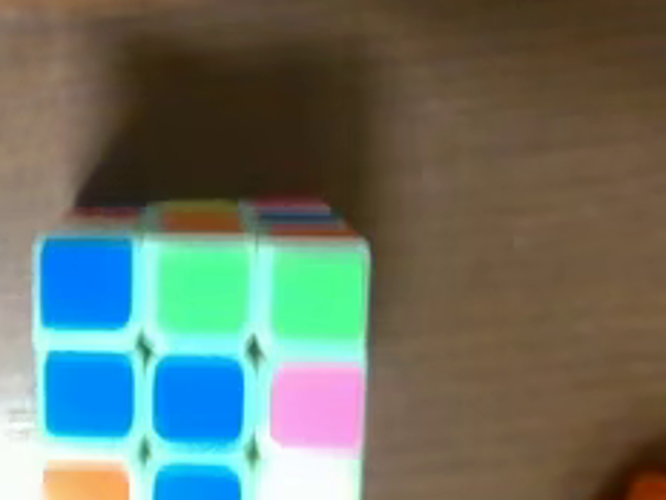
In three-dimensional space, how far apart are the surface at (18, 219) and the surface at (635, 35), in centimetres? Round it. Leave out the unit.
14

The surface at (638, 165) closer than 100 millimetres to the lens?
no

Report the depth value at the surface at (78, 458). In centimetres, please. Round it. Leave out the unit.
15

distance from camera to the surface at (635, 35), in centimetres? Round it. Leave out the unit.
21

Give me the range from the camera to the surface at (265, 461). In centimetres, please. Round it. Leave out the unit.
16

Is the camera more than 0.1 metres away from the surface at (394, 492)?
yes

